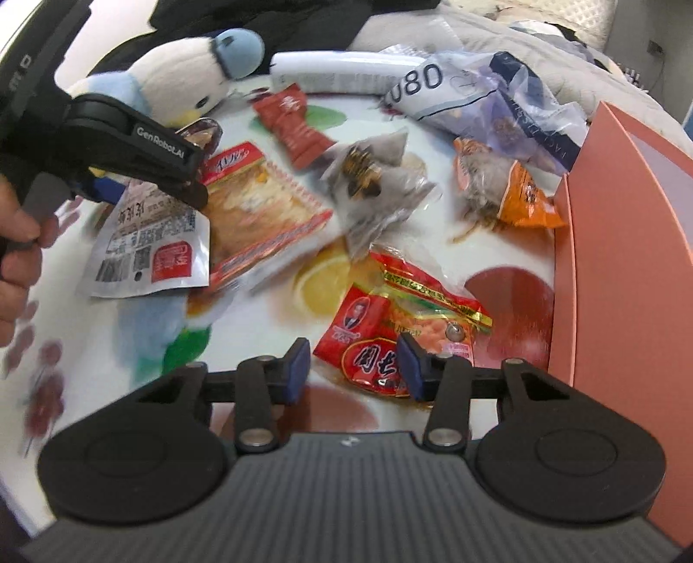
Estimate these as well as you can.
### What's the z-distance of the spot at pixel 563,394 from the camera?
6.5 centimetres

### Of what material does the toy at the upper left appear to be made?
It appears to be made of soft plush fabric.

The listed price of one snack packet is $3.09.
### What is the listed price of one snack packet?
$3.09

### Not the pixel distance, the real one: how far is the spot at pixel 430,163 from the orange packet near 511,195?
9.2 centimetres

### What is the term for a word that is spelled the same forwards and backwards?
A palindrome

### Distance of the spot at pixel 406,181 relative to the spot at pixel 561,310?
13.4 centimetres

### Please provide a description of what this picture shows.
Several snack packets lie on a patterned white surface beside a salmon-coloured box, with a black gripper in the foreground, a hand holding another gripper on the left and a plush toy behind.

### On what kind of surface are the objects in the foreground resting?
A white surface with a colourful printed pattern

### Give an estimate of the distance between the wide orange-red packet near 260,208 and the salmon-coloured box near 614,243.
23.1 centimetres

